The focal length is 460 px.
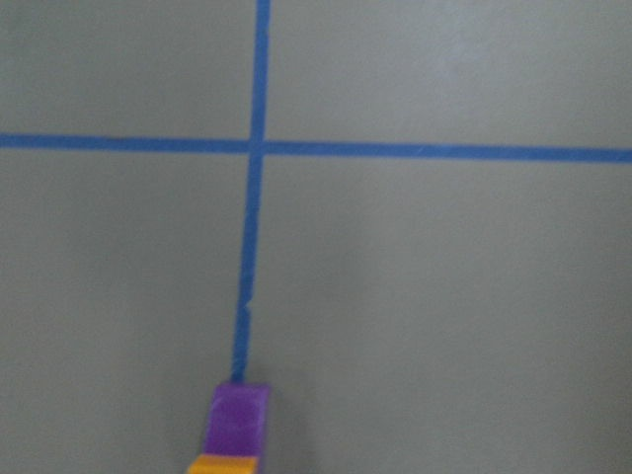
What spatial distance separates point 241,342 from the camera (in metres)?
0.284

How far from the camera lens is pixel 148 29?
0.317 meters

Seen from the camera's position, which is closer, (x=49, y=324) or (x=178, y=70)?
(x=49, y=324)

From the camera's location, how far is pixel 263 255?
0.292m

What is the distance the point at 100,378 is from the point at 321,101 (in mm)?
226

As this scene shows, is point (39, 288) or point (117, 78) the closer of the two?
point (39, 288)

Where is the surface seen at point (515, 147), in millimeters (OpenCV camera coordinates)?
(130, -58, 299)

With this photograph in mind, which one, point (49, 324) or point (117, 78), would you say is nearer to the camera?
point (49, 324)

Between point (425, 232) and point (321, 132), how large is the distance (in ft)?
0.310

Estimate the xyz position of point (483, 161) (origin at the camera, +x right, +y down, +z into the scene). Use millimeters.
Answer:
(109, -48, 299)

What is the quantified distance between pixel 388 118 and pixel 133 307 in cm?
20.5

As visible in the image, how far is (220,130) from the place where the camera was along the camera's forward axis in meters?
0.305

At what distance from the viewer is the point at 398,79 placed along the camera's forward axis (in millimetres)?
307

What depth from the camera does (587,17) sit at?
31.2 cm

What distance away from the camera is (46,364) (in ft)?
0.931

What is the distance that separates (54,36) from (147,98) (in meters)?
0.083

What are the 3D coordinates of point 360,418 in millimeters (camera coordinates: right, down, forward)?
(26, 111, 276)

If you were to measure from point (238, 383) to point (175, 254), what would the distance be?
0.297 feet

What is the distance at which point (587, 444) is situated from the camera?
0.272 m

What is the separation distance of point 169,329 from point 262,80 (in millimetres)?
174

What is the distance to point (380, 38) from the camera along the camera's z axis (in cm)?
31.2
